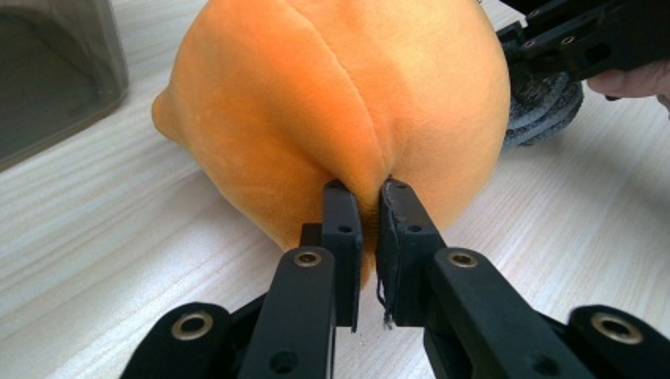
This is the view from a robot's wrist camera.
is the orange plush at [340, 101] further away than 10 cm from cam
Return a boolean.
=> False
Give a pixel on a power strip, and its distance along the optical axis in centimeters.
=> Not visible
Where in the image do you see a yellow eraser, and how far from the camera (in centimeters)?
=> Yellow eraser not found
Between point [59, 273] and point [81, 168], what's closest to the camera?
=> Point [59, 273]
